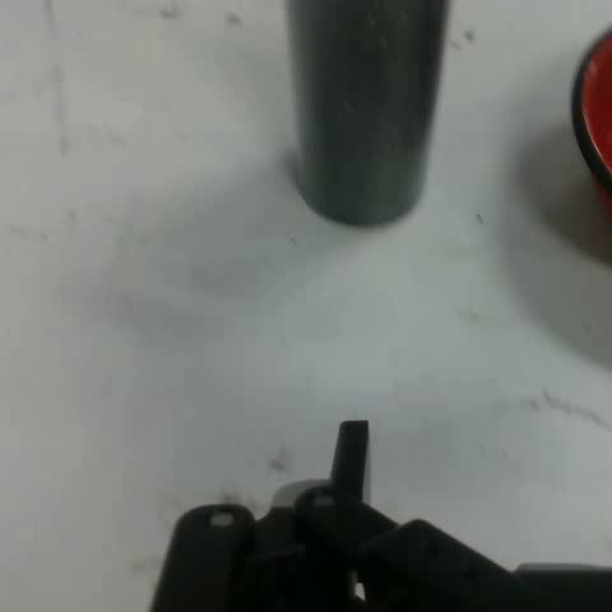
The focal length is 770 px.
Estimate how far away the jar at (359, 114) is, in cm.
32.4
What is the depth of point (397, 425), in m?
0.325
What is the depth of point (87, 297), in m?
0.341
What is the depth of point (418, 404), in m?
0.330
